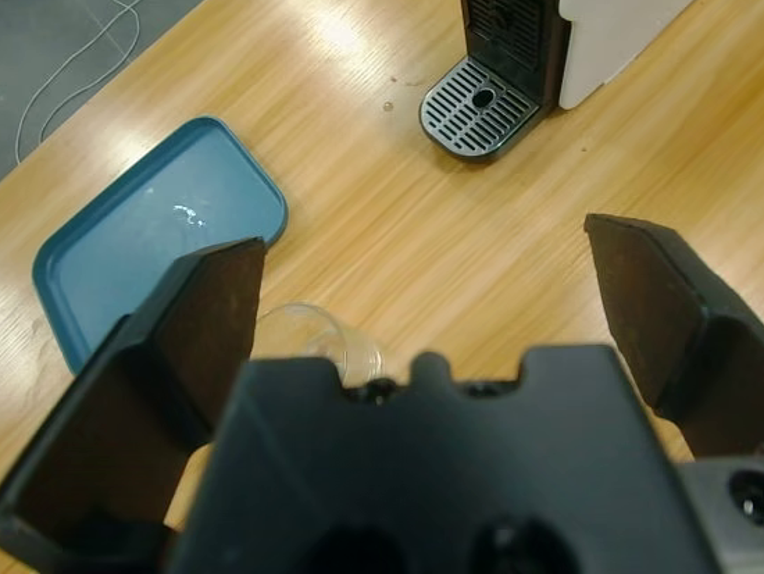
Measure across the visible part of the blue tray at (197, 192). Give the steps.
True size ≈ 24.5 cm
Opposite edges: (43, 305), (258, 164)
Apparent size = √((258 - 43)² + (305 - 164)²) = 257 px
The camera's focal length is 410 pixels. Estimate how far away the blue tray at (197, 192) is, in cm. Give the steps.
Distance = focal length · true size / apparent size = 410 · 24.5 / 257 = 39.1 cm
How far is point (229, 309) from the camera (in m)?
0.101
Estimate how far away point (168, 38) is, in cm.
46.7
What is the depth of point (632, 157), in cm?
32.9
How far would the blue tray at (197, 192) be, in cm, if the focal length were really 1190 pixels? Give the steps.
Distance = focal length · true size / apparent size = 1190 · 24.5 / 257 = 113.4 cm
